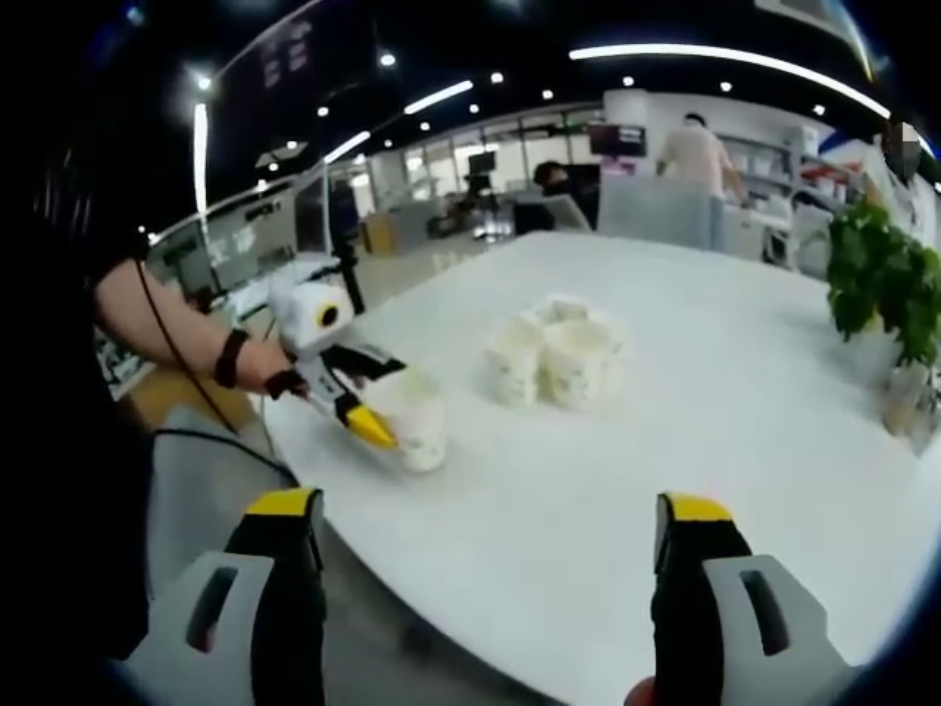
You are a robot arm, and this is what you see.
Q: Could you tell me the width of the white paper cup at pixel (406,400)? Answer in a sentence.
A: Width-wise, the white paper cup at pixel (406,400) comes in at 53 mm.
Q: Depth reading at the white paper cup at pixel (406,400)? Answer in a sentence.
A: The white paper cup at pixel (406,400) lies at roughly 276 mm from the camera.
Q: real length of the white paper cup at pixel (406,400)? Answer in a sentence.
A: The estimate for the length of the white paper cup at pixel (406,400) is 102 mm.
